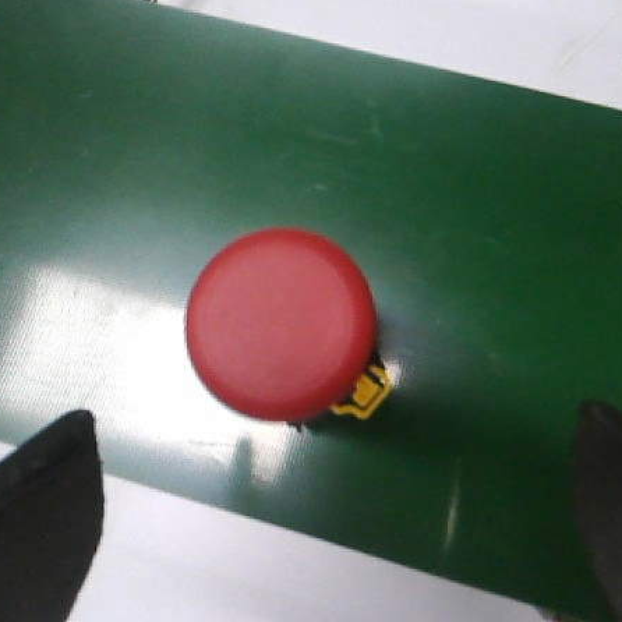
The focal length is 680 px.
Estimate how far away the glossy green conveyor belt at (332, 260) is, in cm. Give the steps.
Physical span ≈ 14.7 cm
Endpoints: (273, 521), (378, 57)
Span in the image = √((378 - 273)² + (521 - 57)²) = 476 px
Depth = focal length × physical span / span in the image = 680 × 14.7 / 476 = 21.0 cm
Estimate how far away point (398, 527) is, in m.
0.195
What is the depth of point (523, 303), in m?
0.206
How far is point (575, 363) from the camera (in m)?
0.201
